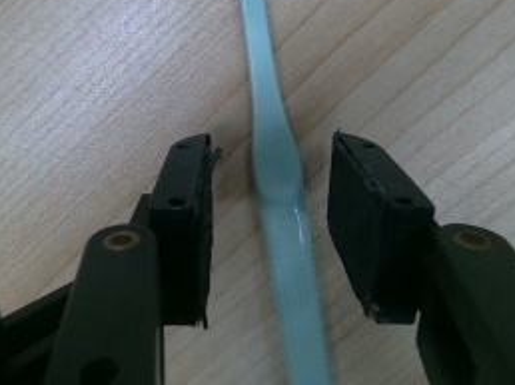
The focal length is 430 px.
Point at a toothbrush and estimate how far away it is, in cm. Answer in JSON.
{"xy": [274, 154], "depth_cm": 11.1}
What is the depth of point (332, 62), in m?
0.111
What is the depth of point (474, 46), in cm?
10.9
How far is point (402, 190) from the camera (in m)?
0.073
